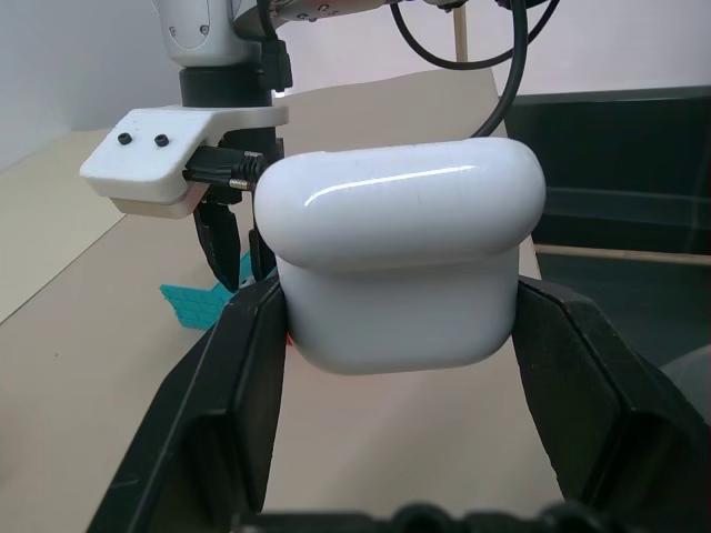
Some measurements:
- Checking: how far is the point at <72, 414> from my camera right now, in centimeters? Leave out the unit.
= 23.5
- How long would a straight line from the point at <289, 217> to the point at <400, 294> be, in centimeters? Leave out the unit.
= 2.8
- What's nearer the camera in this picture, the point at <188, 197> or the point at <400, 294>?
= point at <400, 294>
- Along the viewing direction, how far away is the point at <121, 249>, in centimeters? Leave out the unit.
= 39.2
